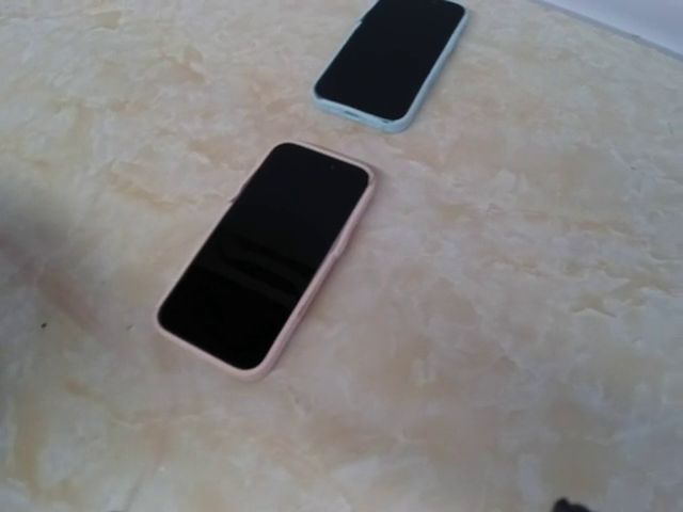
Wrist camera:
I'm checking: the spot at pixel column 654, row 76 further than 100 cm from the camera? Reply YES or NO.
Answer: NO.
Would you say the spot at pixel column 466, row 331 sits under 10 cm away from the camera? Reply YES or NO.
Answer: NO.
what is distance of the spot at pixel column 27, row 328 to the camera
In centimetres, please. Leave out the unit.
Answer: 30.6
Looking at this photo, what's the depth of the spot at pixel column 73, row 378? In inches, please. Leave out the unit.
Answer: 11.4
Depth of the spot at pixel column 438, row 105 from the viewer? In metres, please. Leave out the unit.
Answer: 0.380
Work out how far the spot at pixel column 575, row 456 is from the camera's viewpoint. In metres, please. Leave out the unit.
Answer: 0.260
